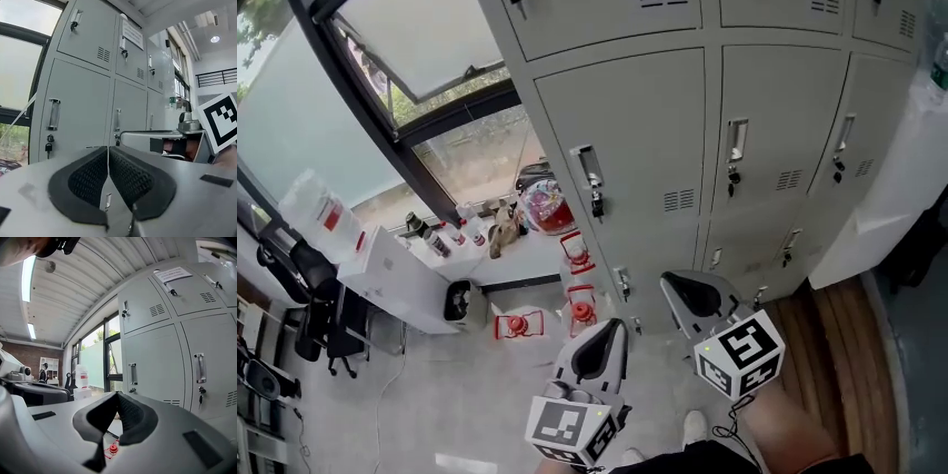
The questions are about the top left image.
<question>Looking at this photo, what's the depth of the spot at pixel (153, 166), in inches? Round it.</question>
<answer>About 3 inches.</answer>
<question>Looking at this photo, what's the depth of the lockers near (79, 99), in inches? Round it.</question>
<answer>About 14 inches.</answer>
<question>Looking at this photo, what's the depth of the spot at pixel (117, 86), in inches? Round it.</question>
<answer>About 19 inches.</answer>
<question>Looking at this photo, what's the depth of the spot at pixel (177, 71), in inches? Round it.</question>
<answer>About 131 inches.</answer>
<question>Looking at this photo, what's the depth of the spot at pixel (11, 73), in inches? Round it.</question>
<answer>About 24 inches.</answer>
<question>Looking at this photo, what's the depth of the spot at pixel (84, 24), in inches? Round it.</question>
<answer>About 13 inches.</answer>
